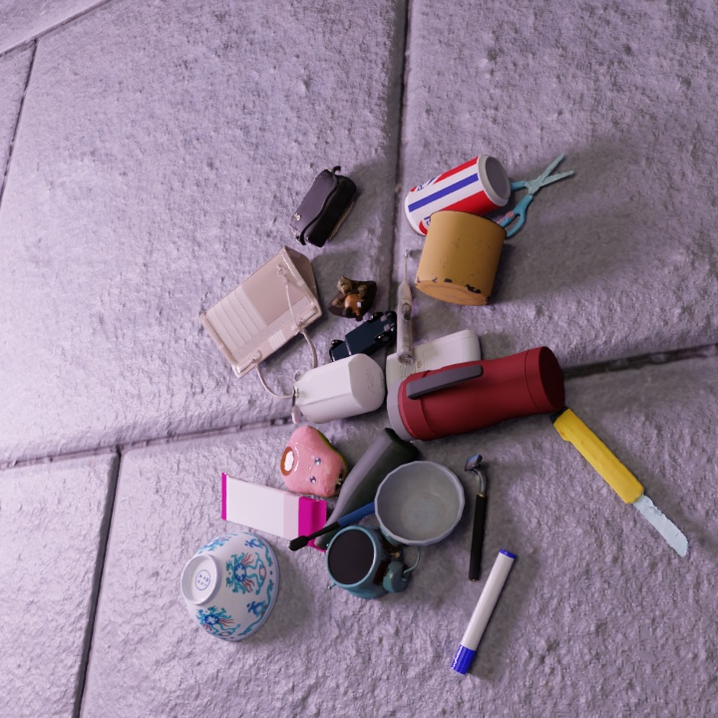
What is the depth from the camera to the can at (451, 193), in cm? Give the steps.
Opposite edges: (405, 218), (506, 172)
True span across the line of sight ≈ 14.5 cm
Span in pixels = √((506 − 405)² + (218 − 172)²) = 111 px
Focal length ≈ 920 px
Depth = focal length × true span / span in pixels = 920 × 14.5 / 111 = 120.2 cm
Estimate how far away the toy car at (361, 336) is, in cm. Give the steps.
Opposite edges: (329, 356), (396, 321)
True span across the line of sight ≈ 10.2 cm
Span in pixels = √((396 − 329)² + (356 − 321)²) = 76 px
Depth = focal length × true span / span in pixels = 920 × 10.2 / 76 = 123.5 cm
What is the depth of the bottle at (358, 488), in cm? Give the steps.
Opposite edges: (309, 545), (414, 445)
True span across the line of sight ≈ 18.1 cm
Span in pixels = √((414 − 309)² + (545 − 445)²) = 145 px
Depth = focal length × true span / span in pixels = 920 × 18.1 / 145 = 114.8 cm
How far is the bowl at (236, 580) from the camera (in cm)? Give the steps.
Opposite edges: (230, 533), (230, 641)
True span across the line of sight ≈ 14.2 cm
Span in pixels = 641 − 533 = 108 px
Depth = focal length × true span / span in pixels = 920 × 14.2 / 108 = 121.0 cm
